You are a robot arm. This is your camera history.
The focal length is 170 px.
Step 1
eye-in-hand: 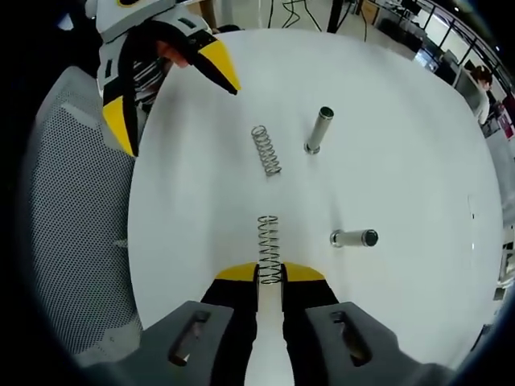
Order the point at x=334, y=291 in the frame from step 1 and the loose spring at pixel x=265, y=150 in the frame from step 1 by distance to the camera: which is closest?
It looks like the point at x=334, y=291 in the frame from step 1 is nearer.
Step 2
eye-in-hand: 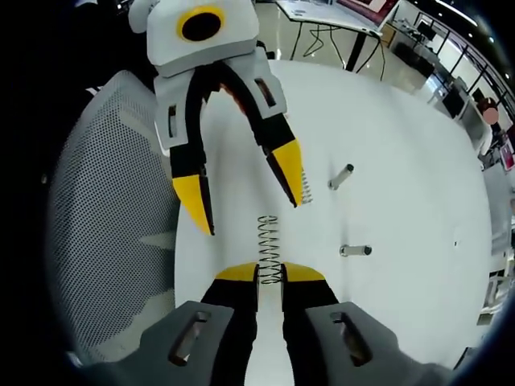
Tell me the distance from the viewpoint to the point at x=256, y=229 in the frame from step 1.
5.9in, roughly.
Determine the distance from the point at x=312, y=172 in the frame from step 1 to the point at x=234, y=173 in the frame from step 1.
approx 3.0in
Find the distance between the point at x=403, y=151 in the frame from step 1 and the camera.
It's about 6.7in away.
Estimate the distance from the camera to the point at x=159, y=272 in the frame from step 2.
I'd estimate 7.9in.
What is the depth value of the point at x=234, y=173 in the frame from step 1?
6.5in from the camera.
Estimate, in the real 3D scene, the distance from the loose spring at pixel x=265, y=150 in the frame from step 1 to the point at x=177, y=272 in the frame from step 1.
~6.0in
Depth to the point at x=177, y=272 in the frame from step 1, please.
About 5.5in.
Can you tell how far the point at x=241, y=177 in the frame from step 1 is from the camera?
The point at x=241, y=177 in the frame from step 1 sits about 6.4in away.
